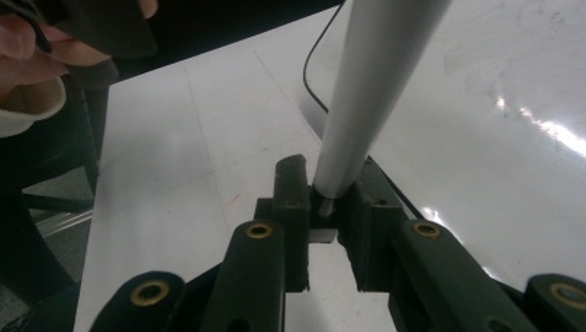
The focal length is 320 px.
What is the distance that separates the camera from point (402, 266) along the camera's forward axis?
0.240ft

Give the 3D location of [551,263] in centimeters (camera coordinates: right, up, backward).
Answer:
(9.8, -3.7, -11.8)

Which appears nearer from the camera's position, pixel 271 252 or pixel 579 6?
pixel 271 252

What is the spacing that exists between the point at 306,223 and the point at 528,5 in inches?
6.45

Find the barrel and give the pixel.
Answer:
[380,83]

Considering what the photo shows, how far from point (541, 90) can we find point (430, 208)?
0.072 meters

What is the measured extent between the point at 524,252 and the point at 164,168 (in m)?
0.268

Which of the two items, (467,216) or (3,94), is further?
(3,94)

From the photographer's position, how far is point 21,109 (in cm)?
20.3

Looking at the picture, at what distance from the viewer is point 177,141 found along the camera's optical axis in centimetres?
31.3

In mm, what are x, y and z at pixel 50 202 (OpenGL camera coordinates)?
(-954, -143, -1237)

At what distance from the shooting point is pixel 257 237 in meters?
0.069

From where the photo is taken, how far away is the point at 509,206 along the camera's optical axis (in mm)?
134

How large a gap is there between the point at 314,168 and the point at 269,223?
0.587 feet

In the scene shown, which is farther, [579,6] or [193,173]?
[193,173]

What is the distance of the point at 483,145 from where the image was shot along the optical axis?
149 millimetres

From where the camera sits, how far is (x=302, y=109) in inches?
12.03

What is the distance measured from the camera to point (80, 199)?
1.343 metres
